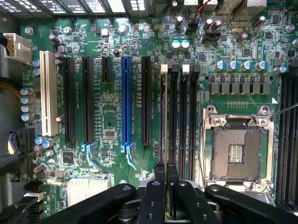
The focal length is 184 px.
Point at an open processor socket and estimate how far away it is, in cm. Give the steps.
Pixel: (237, 149)
Edge pixels: (200, 147), (273, 150)
Span in pixels = √((273 - 200)² + (150 - 147)²) = 73 px
True span ≈ 7.8 cm
Depth = focal length · true span / span in pixels = 184 · 7.8 / 73 = 19.7 cm
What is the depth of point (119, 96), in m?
0.195
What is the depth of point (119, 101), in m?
0.195
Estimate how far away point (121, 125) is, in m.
0.193
